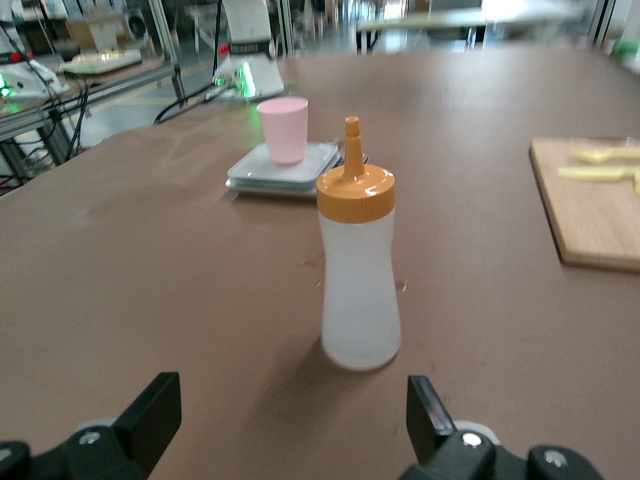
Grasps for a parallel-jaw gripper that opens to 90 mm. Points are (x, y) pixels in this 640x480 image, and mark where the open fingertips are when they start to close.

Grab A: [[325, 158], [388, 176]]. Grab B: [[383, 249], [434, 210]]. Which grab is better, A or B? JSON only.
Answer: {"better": "A", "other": "slips"}

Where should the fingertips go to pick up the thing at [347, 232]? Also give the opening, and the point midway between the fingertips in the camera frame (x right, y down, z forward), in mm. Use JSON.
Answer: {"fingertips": [[330, 154], [406, 186]], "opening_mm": 75, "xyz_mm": [28, -48, 257]}

